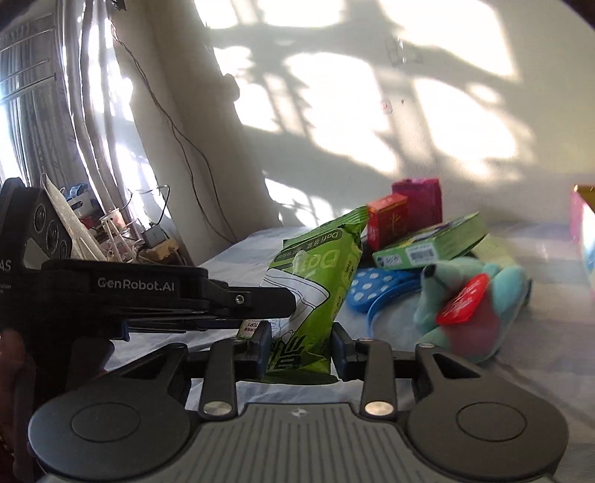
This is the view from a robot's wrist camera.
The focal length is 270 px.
From the viewpoint of this photo, pixel 361,173 is 452mm away.
With pixel 478,76 set to zero depth, pixel 384,184 sits at 188mm.
The distance from the camera to pixel 454,57 comes out to 253mm.
From where the picture was taken, pixel 469,119 is about 293mm away.
Measured from the camera, pixel 301,335 is 115mm away.
The camera sees pixel 344,71 at a depth of 360mm.
